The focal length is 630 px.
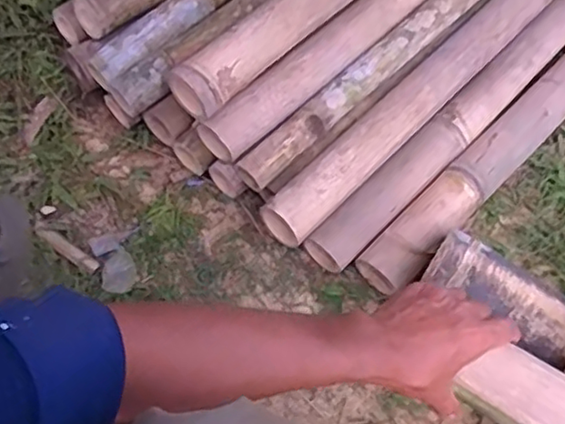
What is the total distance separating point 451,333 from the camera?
508 millimetres

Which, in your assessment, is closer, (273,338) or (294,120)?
(273,338)

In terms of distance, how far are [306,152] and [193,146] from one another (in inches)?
5.65

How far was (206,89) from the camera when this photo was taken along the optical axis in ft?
2.400

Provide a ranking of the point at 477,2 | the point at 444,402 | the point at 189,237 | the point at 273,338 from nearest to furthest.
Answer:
the point at 273,338, the point at 444,402, the point at 189,237, the point at 477,2

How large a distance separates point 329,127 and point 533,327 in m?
0.345

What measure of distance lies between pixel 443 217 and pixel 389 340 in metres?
0.330

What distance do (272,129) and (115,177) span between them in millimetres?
230

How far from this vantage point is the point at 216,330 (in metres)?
0.390

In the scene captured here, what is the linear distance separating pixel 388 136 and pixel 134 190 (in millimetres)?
344

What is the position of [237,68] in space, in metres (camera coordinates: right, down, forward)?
(-0.052, -0.166, 0.740)

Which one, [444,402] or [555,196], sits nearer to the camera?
[444,402]

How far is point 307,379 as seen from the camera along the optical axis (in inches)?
17.10

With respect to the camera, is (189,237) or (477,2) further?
(477,2)

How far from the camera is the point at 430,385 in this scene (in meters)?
0.504

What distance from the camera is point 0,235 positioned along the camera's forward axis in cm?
41.8

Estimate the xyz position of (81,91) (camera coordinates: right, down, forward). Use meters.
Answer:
(-0.279, -0.167, 0.891)

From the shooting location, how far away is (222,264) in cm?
80.8

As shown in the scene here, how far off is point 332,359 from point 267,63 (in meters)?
0.445

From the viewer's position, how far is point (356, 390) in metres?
0.740

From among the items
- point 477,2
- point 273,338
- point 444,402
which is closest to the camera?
point 273,338

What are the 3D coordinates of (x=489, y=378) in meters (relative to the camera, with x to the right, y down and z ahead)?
(0.176, 0.141, 0.532)

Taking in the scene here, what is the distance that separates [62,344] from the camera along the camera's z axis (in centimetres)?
32.6
